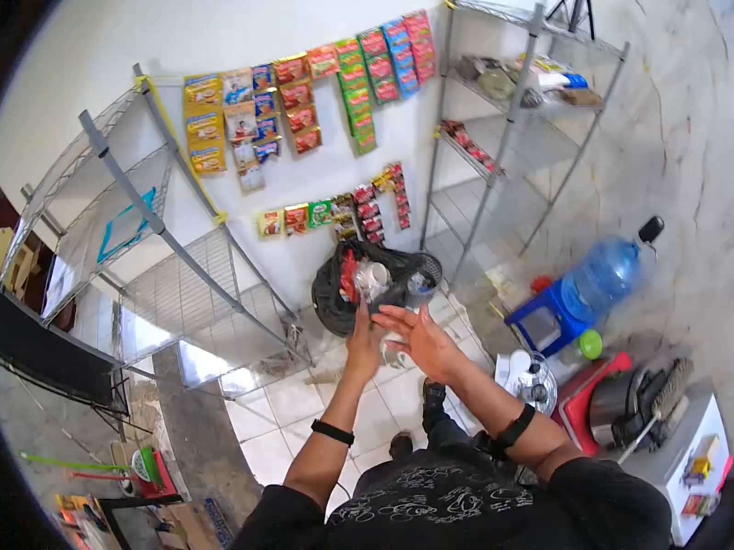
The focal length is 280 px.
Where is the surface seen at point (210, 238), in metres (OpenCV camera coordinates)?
(-0.569, -0.124, 0.896)

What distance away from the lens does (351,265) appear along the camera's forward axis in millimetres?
1199

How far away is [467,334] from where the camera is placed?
58.48 inches

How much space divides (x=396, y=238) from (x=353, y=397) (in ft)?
3.579

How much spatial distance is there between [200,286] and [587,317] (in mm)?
1571

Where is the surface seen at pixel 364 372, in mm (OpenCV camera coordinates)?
(-7, 177, 493)

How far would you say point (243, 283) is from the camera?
115.1 centimetres

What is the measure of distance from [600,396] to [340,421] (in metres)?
1.119

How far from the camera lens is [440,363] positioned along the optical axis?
0.403 metres

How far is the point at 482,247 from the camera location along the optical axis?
1.617 metres

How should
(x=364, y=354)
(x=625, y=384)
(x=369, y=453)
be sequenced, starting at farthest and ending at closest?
1. (x=369, y=453)
2. (x=625, y=384)
3. (x=364, y=354)

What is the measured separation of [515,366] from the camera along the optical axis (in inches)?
42.58

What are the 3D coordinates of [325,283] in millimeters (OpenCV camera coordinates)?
(-160, 33, 1090)

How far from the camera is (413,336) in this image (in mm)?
437

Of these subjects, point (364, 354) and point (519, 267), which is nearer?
point (364, 354)

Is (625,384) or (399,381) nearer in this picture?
(625,384)

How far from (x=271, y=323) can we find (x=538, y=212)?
1520 mm

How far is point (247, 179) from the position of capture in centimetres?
79.8

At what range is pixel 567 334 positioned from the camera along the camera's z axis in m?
1.091

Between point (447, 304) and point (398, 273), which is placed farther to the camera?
point (447, 304)

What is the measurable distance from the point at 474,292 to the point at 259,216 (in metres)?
1.266

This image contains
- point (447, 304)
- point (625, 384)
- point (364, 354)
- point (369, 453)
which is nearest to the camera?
point (364, 354)

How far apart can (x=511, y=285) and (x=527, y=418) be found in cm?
142.6
